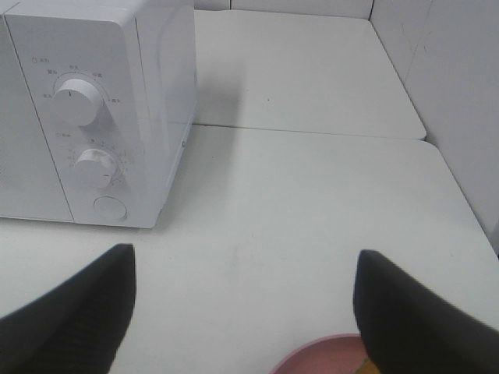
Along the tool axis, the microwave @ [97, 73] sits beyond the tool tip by 23.7 centimeters.
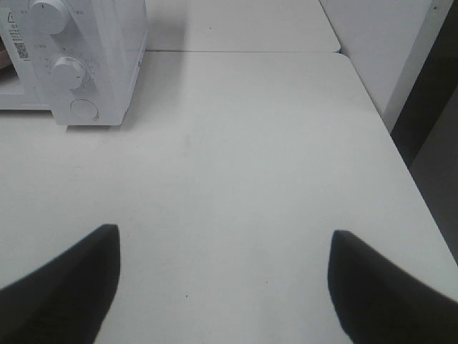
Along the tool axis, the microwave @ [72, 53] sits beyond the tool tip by 35.5 centimeters.
